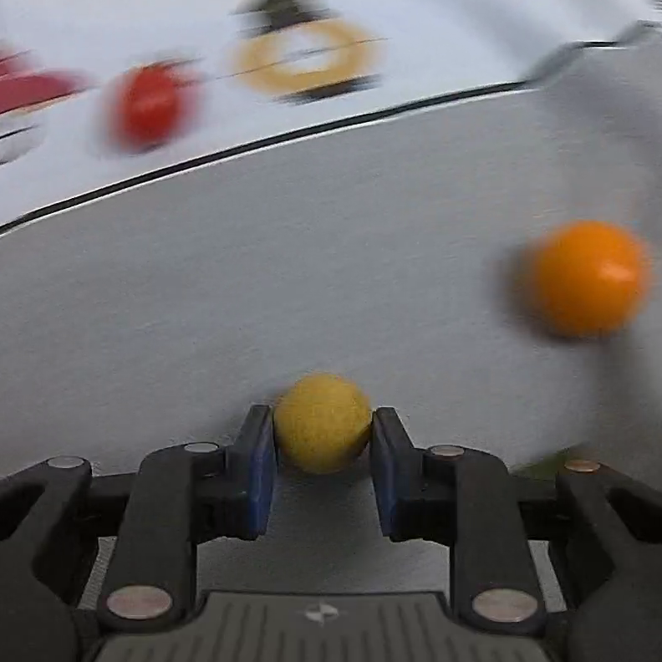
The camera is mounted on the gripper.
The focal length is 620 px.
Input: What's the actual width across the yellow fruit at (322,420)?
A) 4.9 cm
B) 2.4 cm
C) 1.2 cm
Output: B
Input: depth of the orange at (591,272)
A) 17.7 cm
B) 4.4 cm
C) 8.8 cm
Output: A
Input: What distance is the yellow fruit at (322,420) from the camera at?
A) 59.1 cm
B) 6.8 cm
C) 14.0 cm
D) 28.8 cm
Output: C
